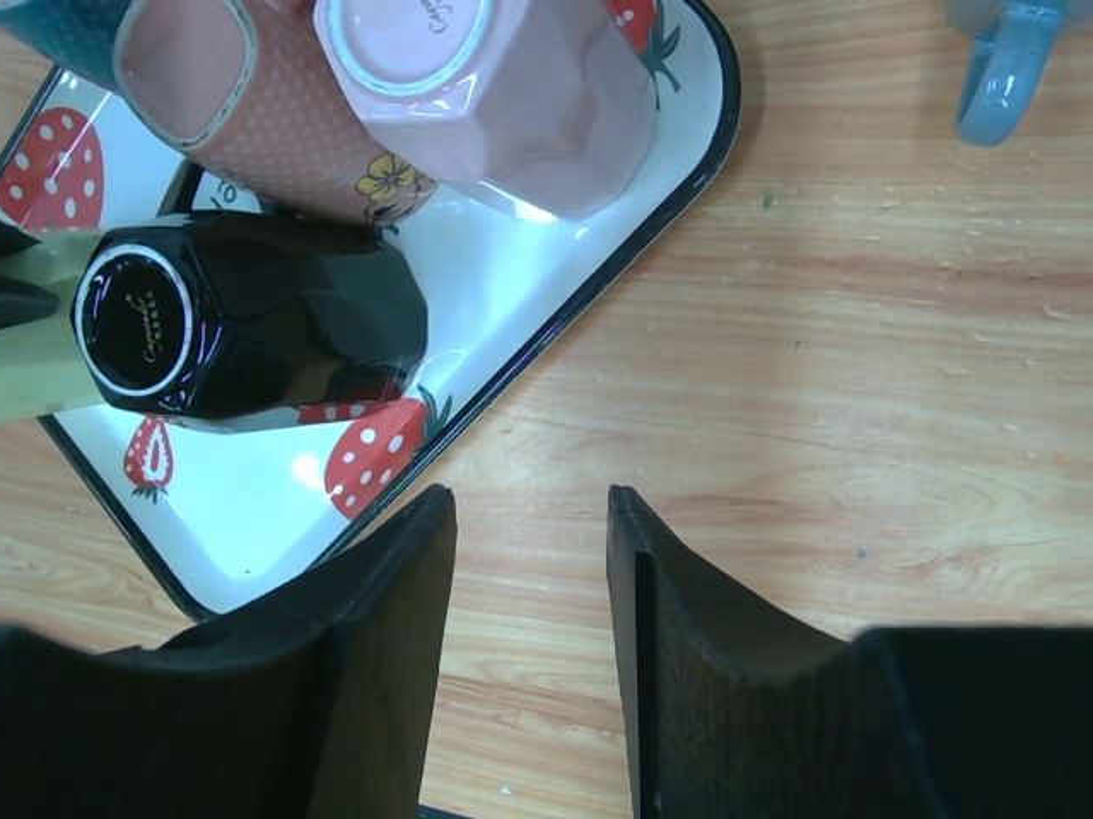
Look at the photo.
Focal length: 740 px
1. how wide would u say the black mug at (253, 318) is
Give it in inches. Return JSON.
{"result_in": 2.7}
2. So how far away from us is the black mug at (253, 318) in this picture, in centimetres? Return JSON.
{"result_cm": 23.0}
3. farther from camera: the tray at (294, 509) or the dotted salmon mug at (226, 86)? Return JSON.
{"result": "tray"}
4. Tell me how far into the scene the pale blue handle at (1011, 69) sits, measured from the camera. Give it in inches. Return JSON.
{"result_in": 7.2}
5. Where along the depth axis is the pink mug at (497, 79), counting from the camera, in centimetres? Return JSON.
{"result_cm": 18.3}
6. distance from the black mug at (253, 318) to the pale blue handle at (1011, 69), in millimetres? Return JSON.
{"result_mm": 223}
